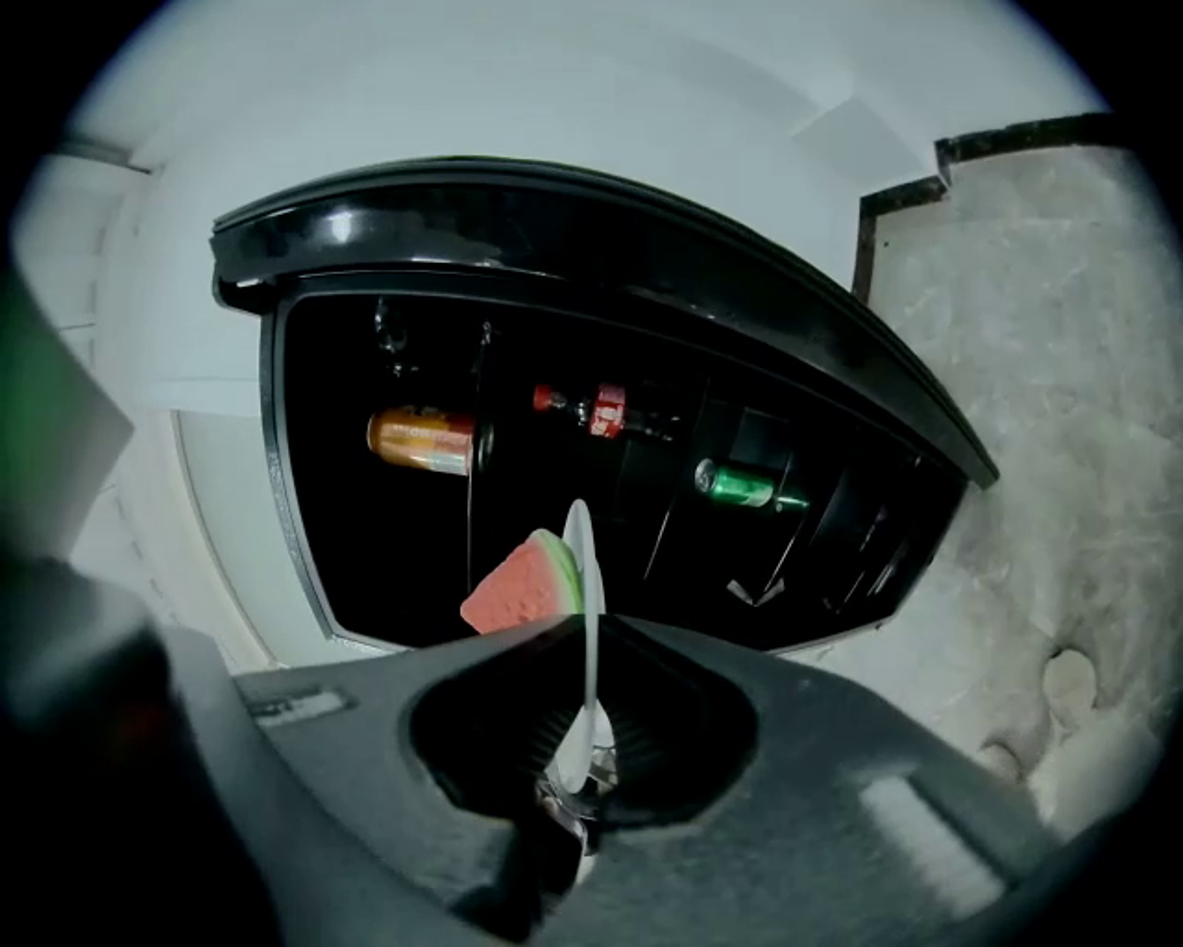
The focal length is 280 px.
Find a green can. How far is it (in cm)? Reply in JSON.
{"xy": [729, 485], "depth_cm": 37.1}
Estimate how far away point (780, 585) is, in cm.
39.3
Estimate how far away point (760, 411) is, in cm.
47.4
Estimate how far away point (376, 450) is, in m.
0.226
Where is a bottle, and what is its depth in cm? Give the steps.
Location: (605, 415)
Edge pixels: (534, 407), (658, 412)
Apparent size = √((658 − 534)² + (412 − 407)²) = 124 px
Physical size ≈ 12.9 cm
Depth = focal length × physical size ÷ apparent size = 280 × 12.9 ÷ 124 = 29.1 cm
